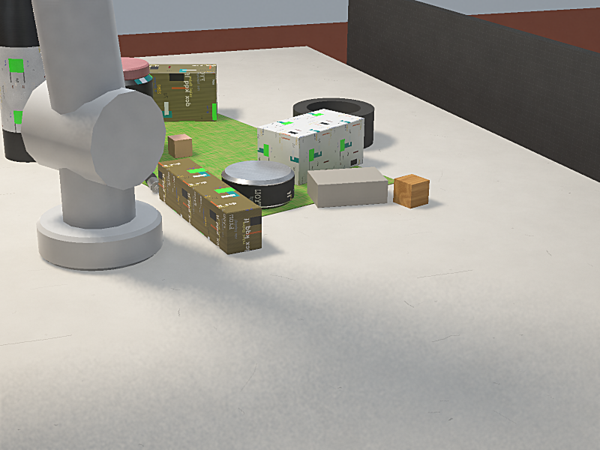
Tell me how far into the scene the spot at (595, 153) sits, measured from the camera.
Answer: 54.3 inches.
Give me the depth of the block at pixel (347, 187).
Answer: 44.2 inches.
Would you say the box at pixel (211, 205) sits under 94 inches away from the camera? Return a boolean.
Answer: True
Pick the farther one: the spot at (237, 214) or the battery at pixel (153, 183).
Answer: The battery at pixel (153, 183).
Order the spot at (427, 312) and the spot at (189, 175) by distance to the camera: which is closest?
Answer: The spot at (427, 312).
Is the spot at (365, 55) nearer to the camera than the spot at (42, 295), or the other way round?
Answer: The spot at (42, 295).
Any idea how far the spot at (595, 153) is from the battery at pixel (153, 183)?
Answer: 24.8 inches.
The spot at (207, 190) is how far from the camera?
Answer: 40.9 inches.
